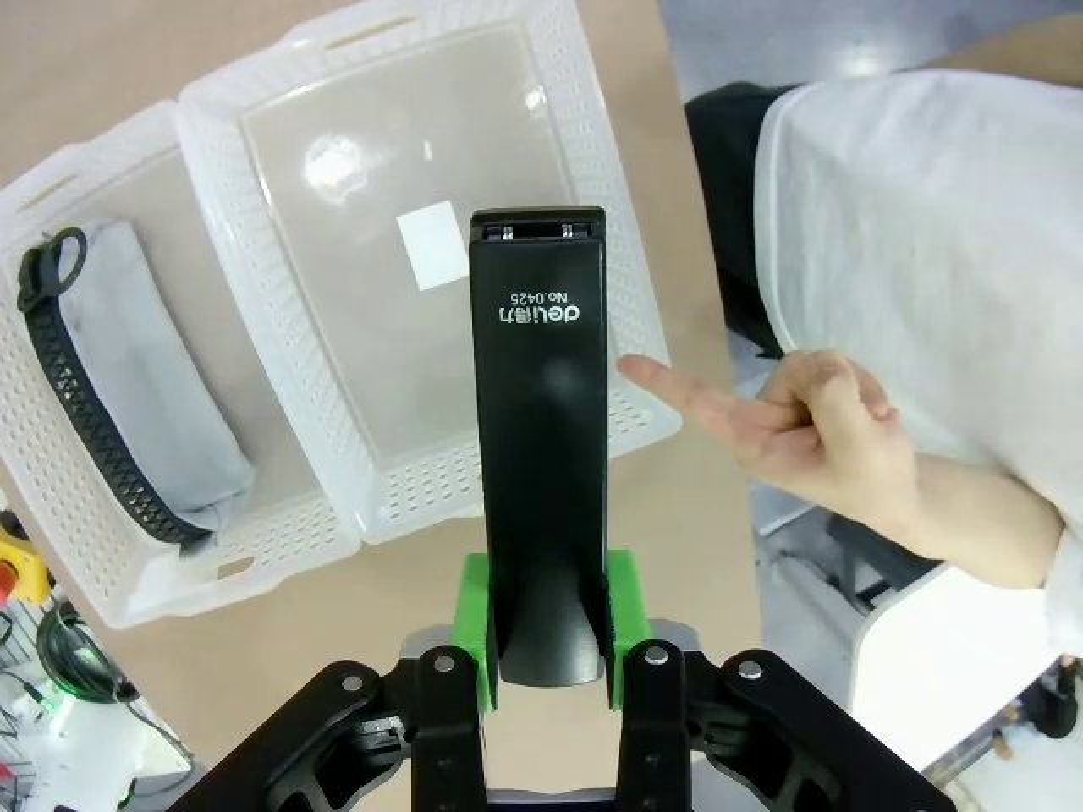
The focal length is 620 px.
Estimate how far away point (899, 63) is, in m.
1.283
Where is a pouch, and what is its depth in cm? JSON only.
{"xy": [149, 381], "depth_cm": 34.1}
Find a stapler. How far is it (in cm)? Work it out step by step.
Location: (542, 425)
Edge pixels: (482, 456), (607, 452)
Apparent span = sqrt((607 - 482)^2 + (456 - 452)^2) = 125 px
Physical span: about 2.5 cm
Distance = focal length * physical span / apparent span = 620 * 2.5 / 125 = 12.4 cm
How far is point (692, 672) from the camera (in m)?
0.103
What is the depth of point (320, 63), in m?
0.293
